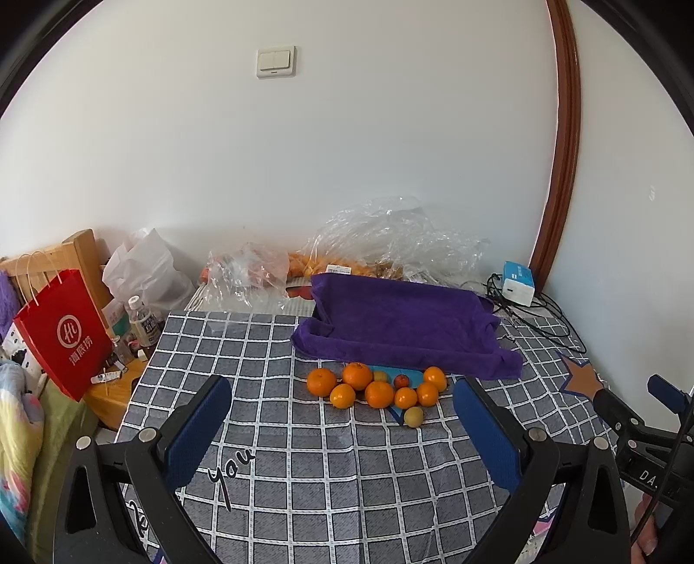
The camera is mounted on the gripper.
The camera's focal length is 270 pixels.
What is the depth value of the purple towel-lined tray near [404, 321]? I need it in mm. 495
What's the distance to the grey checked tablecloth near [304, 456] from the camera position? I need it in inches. 10.7
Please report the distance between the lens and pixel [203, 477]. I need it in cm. 22.8
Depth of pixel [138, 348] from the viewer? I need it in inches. 22.2
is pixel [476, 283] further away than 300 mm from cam yes
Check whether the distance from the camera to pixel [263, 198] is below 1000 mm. yes
